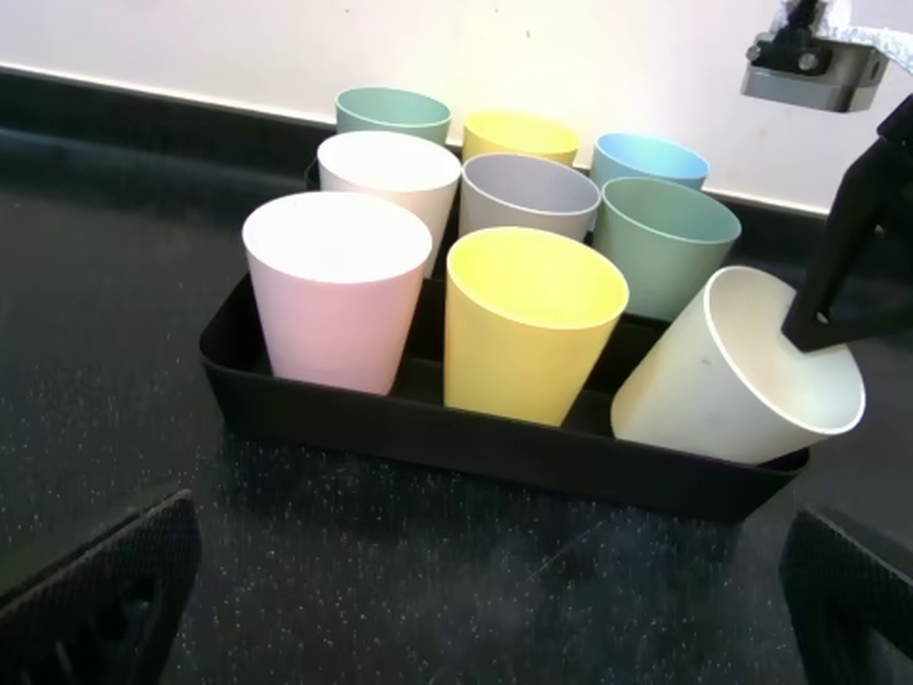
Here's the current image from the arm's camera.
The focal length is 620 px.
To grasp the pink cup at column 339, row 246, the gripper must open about 2.6 inches.
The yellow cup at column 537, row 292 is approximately 2.5 inches in width.
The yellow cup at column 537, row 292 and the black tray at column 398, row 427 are 3.5 inches apart.
